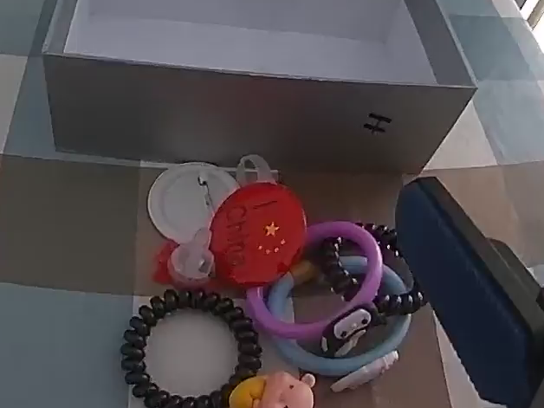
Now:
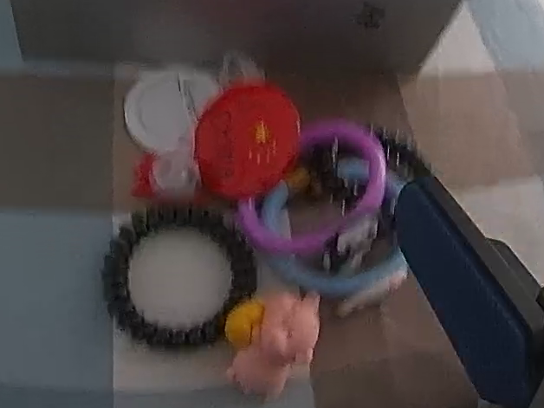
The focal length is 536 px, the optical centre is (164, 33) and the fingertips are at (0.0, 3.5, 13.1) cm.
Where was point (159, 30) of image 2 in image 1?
[183, 130]
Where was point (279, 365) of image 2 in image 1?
out of view
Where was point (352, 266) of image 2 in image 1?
[348, 349]
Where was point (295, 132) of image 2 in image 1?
[302, 228]
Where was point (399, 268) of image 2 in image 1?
[391, 350]
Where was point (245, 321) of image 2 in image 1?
[247, 395]
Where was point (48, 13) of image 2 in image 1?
[81, 109]
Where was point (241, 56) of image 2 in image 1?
[256, 158]
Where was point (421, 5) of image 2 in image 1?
[427, 111]
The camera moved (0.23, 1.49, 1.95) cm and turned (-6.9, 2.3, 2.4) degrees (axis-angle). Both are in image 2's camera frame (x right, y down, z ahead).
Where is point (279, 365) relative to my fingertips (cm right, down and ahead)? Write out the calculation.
Same point in image 1: out of view, so can't triangulate
Depth ≈ 13.6 cm
Right of the camera ≈ 3.5 cm
Down from the camera ≈ 10.0 cm
From the fingertips = (right, down, depth) − fingertips = (3.5, 10.0, 13.6) − (0.0, 3.5, 13.1) = (3.5, 6.5, 0.5) cm
If I closed now, would that point be between the fingertips? no
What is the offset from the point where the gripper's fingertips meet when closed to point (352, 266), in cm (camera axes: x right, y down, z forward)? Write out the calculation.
Same point in image 1: (348, 349)
Lens distortion: too large to triangulate
Depth ≈ 16.6 cm
Right of the camera ≈ 6.6 cm
Down from the camera ≈ 8.1 cm
From the fingertips = (right, down, depth) − fingertips = (6.6, 8.1, 16.6) − (0.0, 3.5, 13.1) = (6.6, 4.6, 3.5) cm
If I closed now, would that point be between the fingertips? no
